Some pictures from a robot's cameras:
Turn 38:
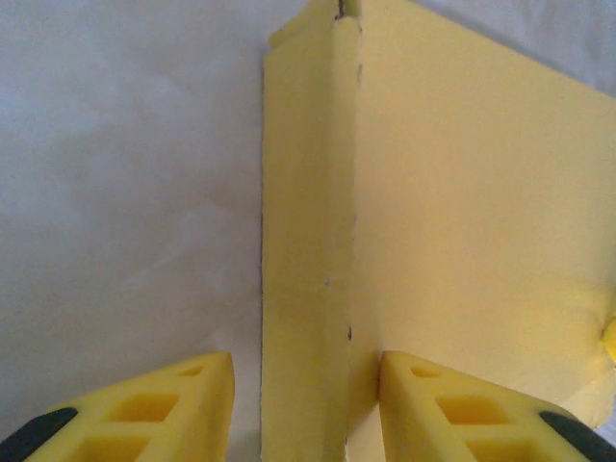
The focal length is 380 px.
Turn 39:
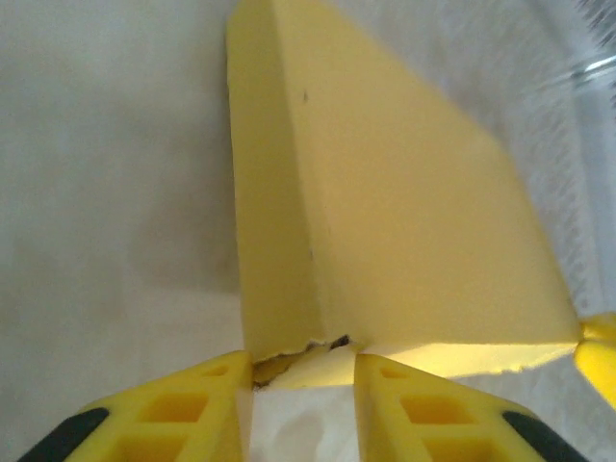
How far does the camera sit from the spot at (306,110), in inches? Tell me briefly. About 4.4 in from the camera.
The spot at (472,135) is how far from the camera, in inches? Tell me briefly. Close to 8.1 in.
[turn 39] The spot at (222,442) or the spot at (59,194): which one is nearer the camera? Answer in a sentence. It's the spot at (222,442).
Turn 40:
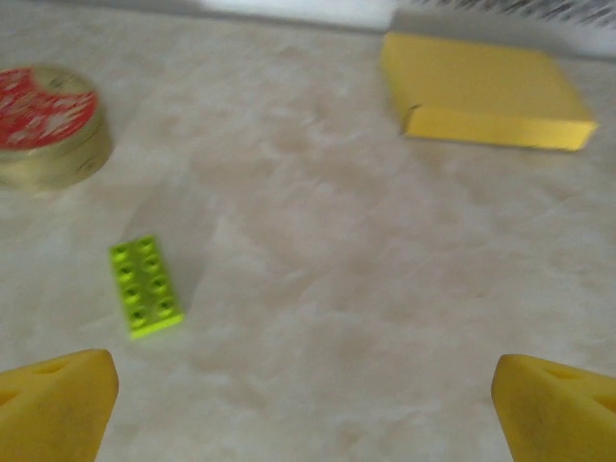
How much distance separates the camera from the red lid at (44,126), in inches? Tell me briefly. 10.2 in, roughly.
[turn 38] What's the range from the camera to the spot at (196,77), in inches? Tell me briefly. About 3.5 in.
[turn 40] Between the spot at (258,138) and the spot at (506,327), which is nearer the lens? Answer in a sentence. Pretty sure it's the spot at (506,327).
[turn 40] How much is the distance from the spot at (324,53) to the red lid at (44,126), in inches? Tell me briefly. Straight line: 11.9 in.
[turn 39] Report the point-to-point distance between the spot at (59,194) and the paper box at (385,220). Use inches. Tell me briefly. 3.7 in or so.
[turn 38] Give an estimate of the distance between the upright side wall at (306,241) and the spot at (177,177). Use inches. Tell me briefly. Just about 1.3 in.
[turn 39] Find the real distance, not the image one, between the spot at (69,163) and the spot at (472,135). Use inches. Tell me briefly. ~7.5 in
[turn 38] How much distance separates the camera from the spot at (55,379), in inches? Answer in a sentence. I'd estimate 3.1 in.
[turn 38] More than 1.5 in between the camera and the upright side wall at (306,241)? Yes.
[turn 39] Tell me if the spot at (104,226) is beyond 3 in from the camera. Yes.
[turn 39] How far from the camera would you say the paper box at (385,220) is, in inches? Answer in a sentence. The depth is 4.5 in.
